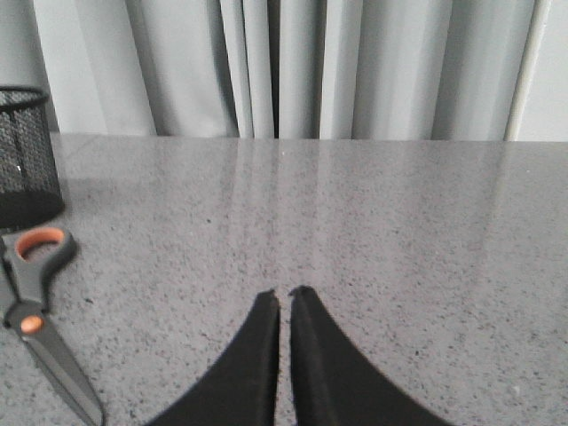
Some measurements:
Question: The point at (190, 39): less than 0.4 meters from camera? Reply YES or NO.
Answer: NO

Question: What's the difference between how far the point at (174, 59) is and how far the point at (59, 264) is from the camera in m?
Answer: ~0.307 meters

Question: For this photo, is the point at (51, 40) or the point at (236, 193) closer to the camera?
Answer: the point at (236, 193)

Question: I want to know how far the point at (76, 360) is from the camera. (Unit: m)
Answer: ~0.222 meters

